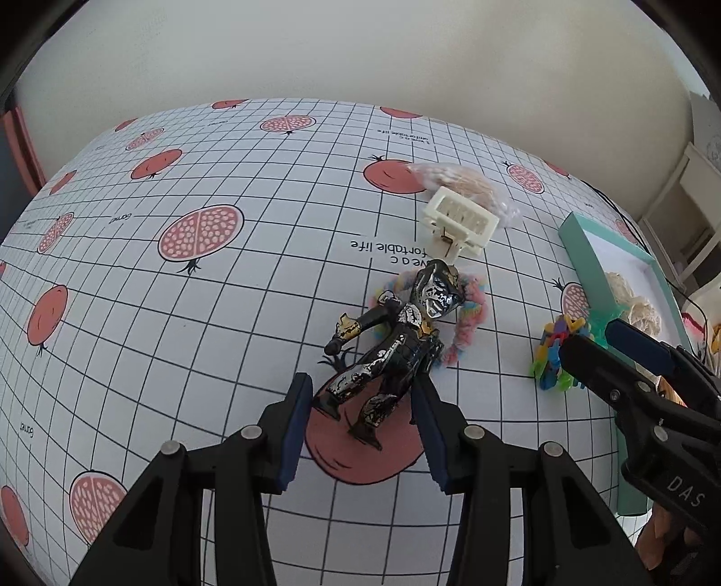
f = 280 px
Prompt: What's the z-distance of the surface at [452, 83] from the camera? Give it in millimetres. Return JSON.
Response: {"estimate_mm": 331}

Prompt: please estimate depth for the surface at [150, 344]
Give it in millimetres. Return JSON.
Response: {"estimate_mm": 132}

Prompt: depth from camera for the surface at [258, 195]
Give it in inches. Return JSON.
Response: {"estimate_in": 8}

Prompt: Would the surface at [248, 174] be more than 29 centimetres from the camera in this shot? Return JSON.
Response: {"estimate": false}

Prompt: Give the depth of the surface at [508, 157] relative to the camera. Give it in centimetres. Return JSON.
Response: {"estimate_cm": 32}

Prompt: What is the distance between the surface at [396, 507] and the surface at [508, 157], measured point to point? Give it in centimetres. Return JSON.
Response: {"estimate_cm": 44}

